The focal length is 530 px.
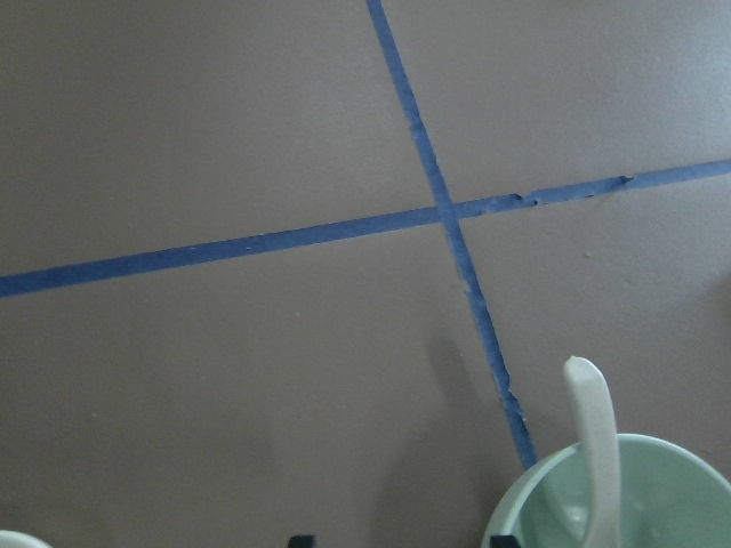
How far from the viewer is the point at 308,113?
30.4cm

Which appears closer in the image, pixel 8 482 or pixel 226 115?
pixel 8 482

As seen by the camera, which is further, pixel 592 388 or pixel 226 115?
pixel 226 115

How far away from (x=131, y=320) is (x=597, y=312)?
0.251 m

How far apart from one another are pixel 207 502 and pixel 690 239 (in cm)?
32.0

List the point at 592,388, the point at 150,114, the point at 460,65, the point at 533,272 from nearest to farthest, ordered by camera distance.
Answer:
the point at 592,388
the point at 150,114
the point at 533,272
the point at 460,65

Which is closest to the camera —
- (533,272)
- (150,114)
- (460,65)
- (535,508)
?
(535,508)

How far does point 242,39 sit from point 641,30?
0.937 feet

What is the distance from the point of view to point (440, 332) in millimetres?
282

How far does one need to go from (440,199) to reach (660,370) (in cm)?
16.0

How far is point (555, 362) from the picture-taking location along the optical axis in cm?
29.1

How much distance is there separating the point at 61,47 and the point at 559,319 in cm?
31.0

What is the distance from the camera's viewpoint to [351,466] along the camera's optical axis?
0.828 ft

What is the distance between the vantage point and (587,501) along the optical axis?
0.804 ft

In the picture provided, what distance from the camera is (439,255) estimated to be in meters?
0.295

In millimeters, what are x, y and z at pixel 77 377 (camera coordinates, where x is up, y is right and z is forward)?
(-45, -130, 238)

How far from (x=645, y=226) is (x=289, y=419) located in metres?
0.247

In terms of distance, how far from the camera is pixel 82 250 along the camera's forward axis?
255mm

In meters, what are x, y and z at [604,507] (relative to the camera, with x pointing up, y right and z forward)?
(-0.096, 0.099, 0.221)

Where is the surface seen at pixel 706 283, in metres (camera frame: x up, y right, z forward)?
(-0.004, 0.212, 0.330)

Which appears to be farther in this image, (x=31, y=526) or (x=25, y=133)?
(x=25, y=133)

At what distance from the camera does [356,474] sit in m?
0.252

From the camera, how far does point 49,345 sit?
0.240 m
